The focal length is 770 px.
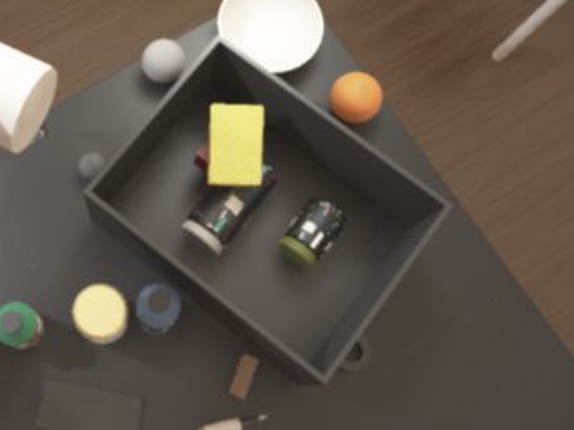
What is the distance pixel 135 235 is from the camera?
1.017 m

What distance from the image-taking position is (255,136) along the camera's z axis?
3.634 feet

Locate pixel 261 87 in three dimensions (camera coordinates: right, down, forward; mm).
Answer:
(-40, -187, 1130)

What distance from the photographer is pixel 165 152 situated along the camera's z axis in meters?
1.207

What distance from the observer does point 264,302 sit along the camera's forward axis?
1183mm

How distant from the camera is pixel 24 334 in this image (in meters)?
1.017

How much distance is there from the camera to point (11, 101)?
77.8cm

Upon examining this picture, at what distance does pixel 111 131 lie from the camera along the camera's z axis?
47.26 inches

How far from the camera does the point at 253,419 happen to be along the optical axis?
1132 mm
